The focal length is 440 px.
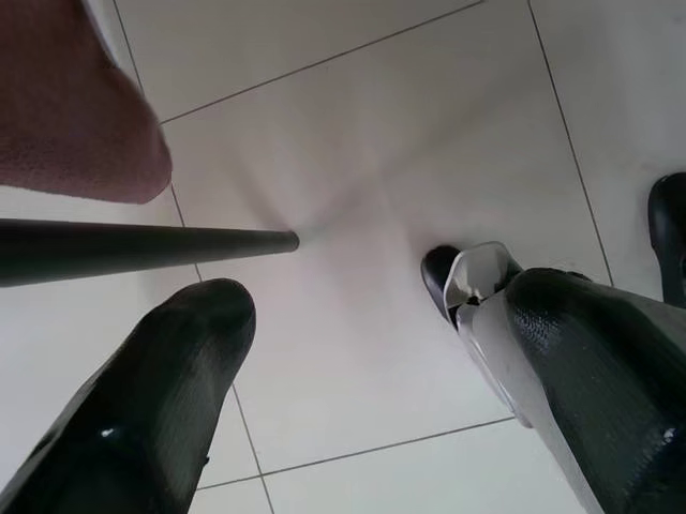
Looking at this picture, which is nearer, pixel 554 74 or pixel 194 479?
pixel 194 479

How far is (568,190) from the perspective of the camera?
0.593 metres

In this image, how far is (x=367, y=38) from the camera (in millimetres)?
604

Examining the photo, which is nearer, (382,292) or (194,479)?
(194,479)

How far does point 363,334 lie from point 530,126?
1.222 feet

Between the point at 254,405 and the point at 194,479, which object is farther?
the point at 254,405

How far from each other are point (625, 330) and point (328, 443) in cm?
66.9

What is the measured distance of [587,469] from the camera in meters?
0.076

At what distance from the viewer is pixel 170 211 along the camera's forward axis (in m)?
0.663

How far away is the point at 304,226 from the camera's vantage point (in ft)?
2.101

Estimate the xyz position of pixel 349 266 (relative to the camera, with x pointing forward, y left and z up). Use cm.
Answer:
(63.8, -0.6, -1.3)

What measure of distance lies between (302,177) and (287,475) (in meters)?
0.465

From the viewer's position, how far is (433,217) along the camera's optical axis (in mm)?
617

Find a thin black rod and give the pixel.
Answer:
[140,247]

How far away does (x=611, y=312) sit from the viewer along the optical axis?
7.0 cm

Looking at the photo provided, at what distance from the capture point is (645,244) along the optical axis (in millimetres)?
586

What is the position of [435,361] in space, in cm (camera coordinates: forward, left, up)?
(63.6, -13.1, -15.2)
